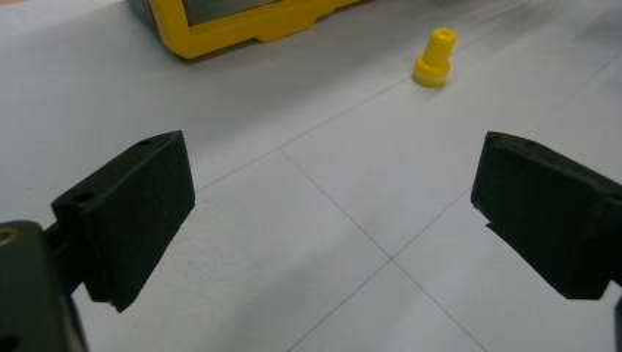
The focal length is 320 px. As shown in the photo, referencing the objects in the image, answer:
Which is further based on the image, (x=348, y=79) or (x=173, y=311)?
(x=348, y=79)

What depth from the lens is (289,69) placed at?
0.25m

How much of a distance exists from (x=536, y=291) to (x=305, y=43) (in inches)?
9.36

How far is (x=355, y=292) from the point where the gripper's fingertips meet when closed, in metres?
0.07

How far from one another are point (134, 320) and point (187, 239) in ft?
0.13

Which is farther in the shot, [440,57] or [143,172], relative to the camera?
[440,57]

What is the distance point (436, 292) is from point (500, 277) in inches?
1.35

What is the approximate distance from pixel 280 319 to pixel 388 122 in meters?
0.14

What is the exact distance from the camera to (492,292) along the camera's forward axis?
14.6 cm

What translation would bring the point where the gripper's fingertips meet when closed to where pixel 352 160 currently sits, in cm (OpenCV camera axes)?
(2.0, -0.5, 8.5)

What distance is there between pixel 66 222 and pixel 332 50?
24.7 cm

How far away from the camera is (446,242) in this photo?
161 millimetres

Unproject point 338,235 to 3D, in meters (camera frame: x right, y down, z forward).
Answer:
(0.014, 0.030, 0.160)

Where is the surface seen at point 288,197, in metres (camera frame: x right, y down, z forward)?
(-0.012, 0.011, 0.173)

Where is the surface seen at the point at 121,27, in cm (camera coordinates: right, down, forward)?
(-16.5, -13.0, 27.4)

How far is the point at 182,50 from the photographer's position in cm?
22.7

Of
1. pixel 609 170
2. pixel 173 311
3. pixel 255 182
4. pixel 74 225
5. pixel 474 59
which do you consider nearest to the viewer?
pixel 74 225

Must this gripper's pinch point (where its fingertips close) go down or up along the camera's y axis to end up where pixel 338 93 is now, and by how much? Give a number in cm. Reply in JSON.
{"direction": "up", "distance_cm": 5.6}

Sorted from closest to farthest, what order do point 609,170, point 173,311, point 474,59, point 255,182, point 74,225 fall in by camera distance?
1. point 74,225
2. point 173,311
3. point 255,182
4. point 609,170
5. point 474,59

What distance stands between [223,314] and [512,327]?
124 millimetres

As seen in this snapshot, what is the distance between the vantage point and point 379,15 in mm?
314

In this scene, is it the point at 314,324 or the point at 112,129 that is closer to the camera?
the point at 314,324

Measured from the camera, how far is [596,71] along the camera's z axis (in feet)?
0.90

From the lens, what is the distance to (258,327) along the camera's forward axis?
131 mm

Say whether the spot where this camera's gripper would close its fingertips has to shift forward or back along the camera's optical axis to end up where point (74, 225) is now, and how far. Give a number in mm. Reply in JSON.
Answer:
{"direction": "back", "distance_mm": 47}

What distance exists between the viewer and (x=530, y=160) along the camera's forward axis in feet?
0.24

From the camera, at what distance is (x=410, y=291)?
14.4 centimetres
